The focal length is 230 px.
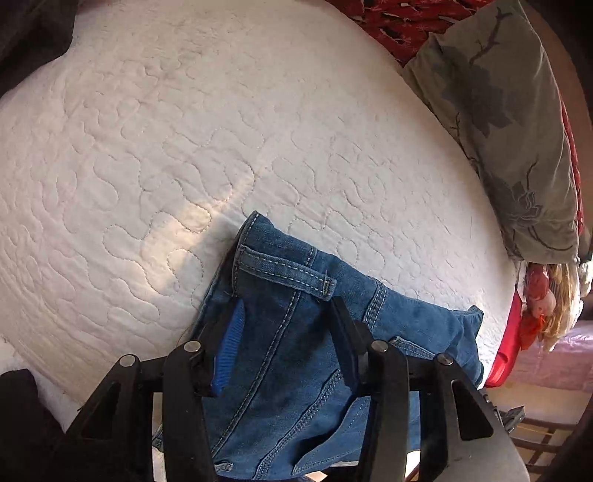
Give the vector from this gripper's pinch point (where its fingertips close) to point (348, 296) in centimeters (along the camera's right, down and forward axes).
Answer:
(3.8, -0.3, 0.0)

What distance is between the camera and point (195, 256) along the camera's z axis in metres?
0.132

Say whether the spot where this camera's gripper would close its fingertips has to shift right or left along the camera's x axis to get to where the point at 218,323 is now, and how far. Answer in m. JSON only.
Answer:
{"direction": "left", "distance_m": 0.030}

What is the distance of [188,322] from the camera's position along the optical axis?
129 mm

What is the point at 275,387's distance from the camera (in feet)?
0.394

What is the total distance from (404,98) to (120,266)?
1.162 ft

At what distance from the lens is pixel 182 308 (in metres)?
0.128

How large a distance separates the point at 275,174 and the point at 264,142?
0.025 meters

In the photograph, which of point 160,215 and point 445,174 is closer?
point 160,215

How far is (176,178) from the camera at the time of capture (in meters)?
0.127

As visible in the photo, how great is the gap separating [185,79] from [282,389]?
23.0cm

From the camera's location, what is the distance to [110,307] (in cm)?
11.0

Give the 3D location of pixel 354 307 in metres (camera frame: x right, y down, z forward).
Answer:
(0.041, 0.039, 0.132)

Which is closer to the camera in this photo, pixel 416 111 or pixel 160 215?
pixel 160 215

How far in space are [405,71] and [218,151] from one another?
0.329 meters

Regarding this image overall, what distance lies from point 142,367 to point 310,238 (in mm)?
132

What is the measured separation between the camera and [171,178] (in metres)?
0.126

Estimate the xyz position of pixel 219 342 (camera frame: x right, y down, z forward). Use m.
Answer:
(-0.026, 0.038, 0.079)

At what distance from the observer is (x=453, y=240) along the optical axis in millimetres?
248

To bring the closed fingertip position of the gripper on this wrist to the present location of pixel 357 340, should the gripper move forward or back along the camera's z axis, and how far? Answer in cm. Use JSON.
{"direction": "back", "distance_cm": 4.8}

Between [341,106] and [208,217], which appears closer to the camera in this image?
[208,217]

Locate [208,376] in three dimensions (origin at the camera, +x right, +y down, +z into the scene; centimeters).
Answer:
(-2.6, 4.5, 6.4)

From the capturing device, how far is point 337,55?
0.624 ft

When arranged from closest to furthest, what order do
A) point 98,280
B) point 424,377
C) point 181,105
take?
point 424,377
point 98,280
point 181,105

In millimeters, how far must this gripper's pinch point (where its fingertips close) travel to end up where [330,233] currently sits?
66

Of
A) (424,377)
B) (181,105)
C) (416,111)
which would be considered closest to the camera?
(424,377)

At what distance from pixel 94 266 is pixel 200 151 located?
0.337 ft
